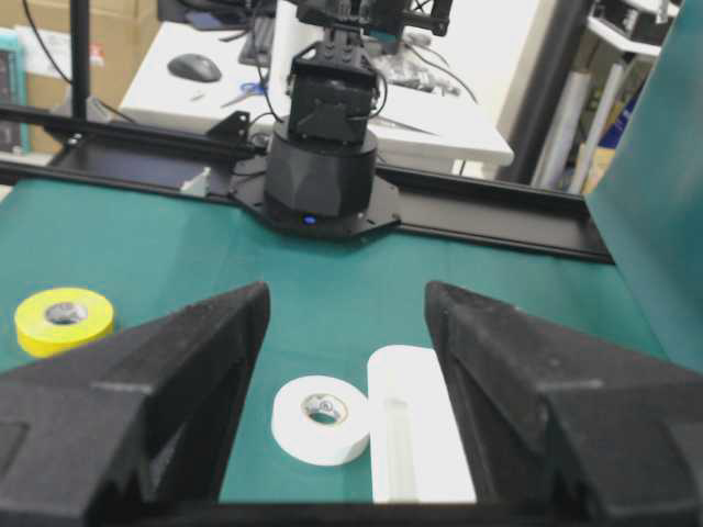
please estimate depth for the point at (210,469)
Answer in centimeters.

12.0 cm.

If I'm looking through this camera, how far away is the point at (487,98)? Answer in centimeters.

286.8 cm.

how far away is the point at (275,144) from the camera in this shot
Answer in centimeters.

80.7 cm.

